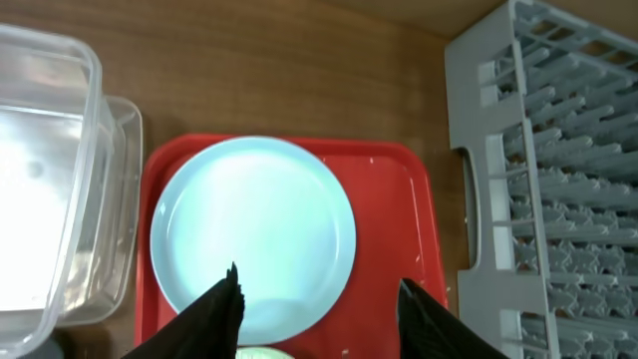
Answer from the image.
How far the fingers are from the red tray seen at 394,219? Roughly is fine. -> 28cm.
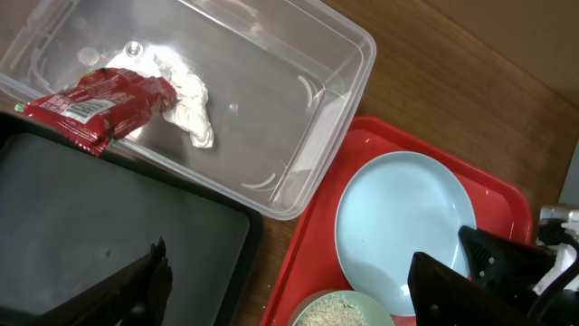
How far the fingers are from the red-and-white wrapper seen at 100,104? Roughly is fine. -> 19cm.
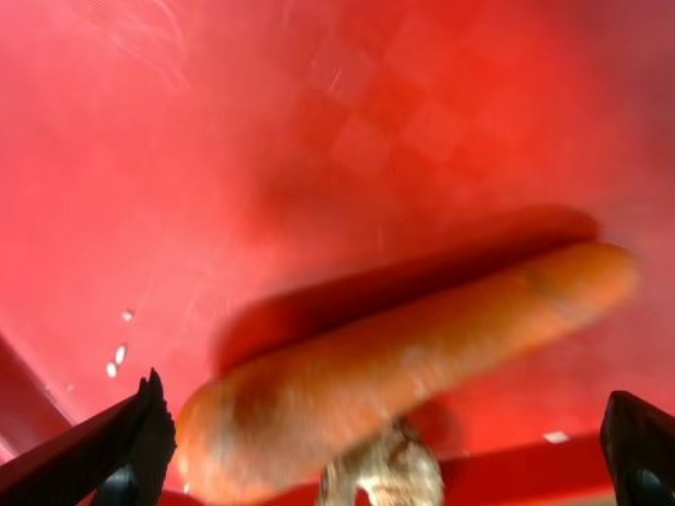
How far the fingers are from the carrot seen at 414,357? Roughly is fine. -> 2cm.
